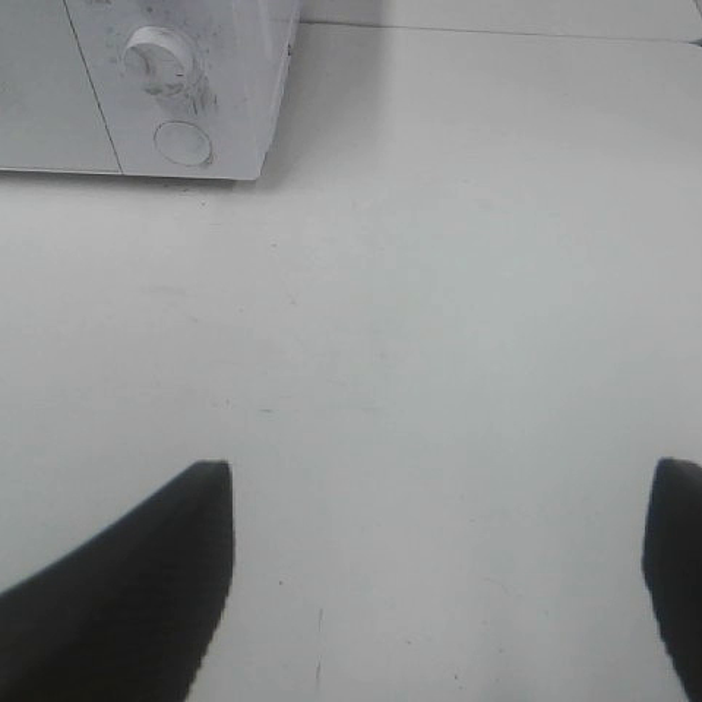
Give the along-axis distance from the fingertip plane to the round door button @ (x=182, y=142). Use inches. Answer in a sentence. The along-axis distance from the fingertips to the round door button @ (x=182, y=142) works out to 15.5 inches.
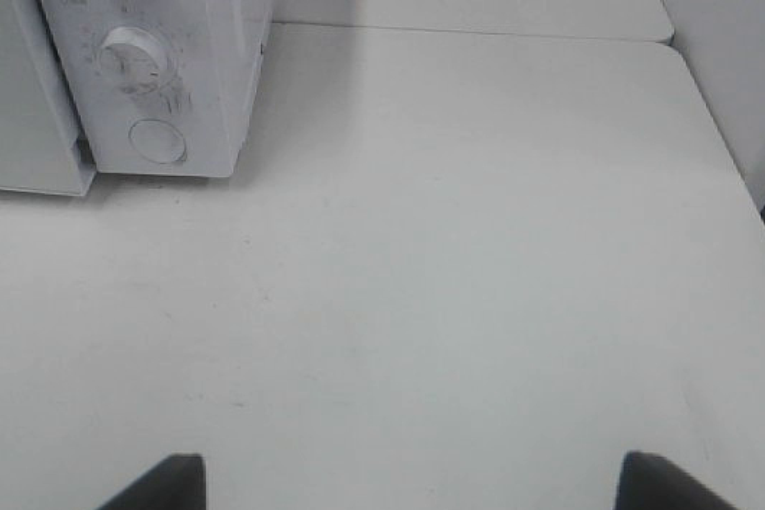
Give the along-axis distance from the fingertip plane to the microwave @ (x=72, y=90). Use inches. Answer in a sentence. The along-axis distance from the fingertips to the microwave works out to 14.8 inches.
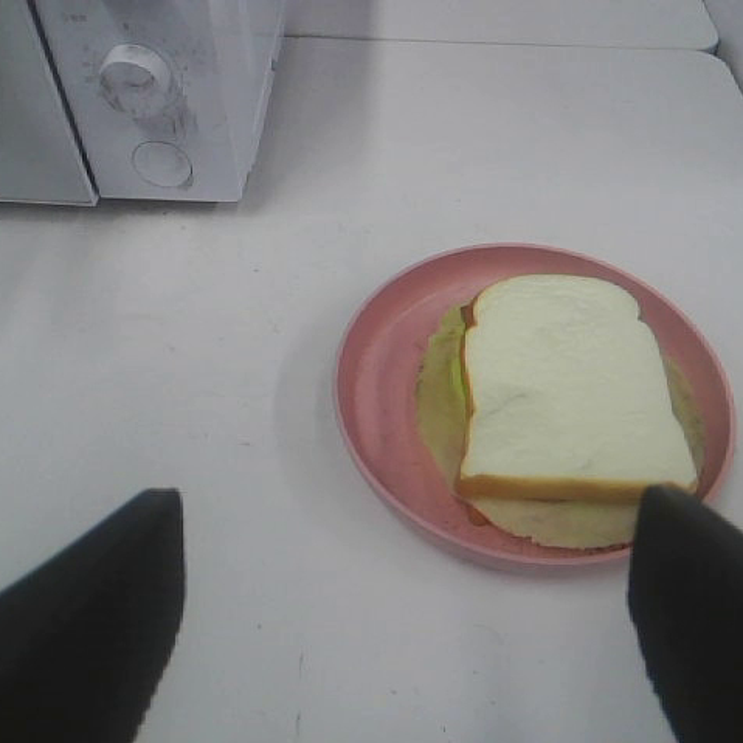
Give the along-axis distance from the fingertip plane to the microwave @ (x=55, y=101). Use inches. Answer in a sentence. The along-axis distance from the fingertips to the microwave works out to 14.9 inches.
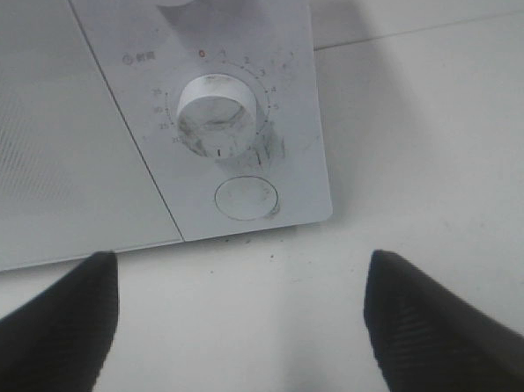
Give the along-axis distance from the fingertip plane to the microwave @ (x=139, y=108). Use inches. Answer in a sentence. The along-axis distance from the fingertips to the microwave works out to 4.1 inches.
